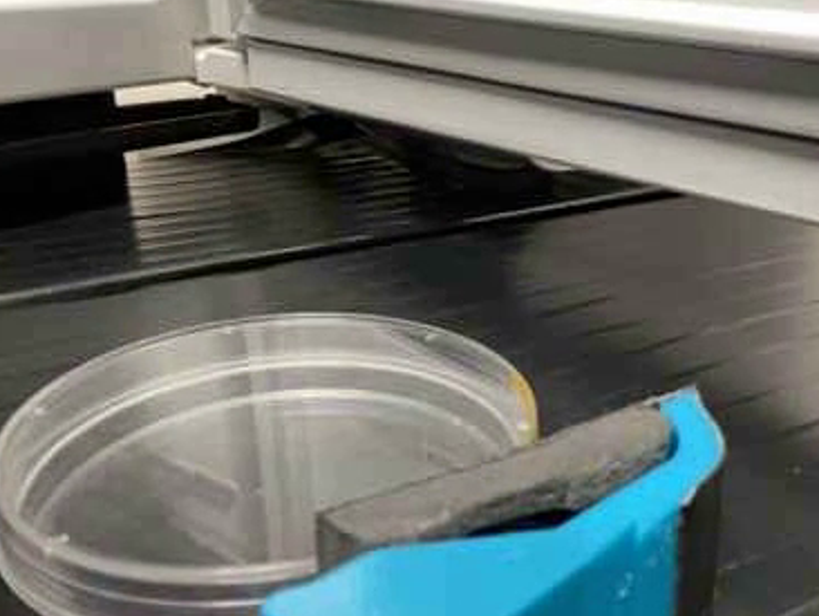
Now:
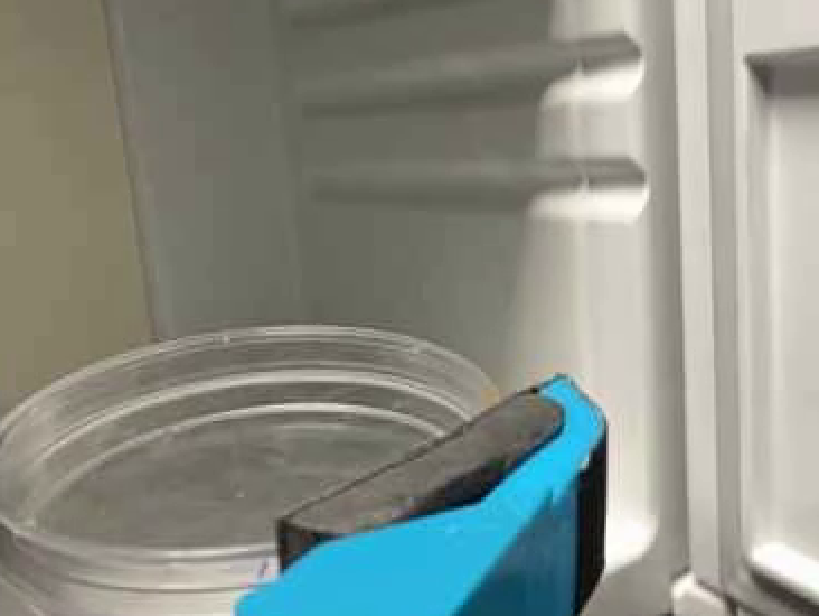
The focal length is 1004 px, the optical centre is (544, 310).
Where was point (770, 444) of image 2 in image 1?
out of view
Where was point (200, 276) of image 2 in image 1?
out of view
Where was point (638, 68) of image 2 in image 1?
out of view
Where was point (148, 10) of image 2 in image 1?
out of view
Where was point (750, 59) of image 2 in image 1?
out of view
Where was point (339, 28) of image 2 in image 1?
out of view
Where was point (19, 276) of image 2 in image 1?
out of view
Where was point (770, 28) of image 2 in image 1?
out of view
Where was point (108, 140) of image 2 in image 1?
out of view
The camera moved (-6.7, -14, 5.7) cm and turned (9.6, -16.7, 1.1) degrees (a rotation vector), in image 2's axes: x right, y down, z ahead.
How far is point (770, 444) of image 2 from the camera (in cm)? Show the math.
Same point in image 1: out of view, so can't triangulate
Depth by eye ≈ 33.5 cm
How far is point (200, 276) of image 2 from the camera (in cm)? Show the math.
Same point in image 1: out of view, so can't triangulate
Depth by eye ≈ 50.6 cm
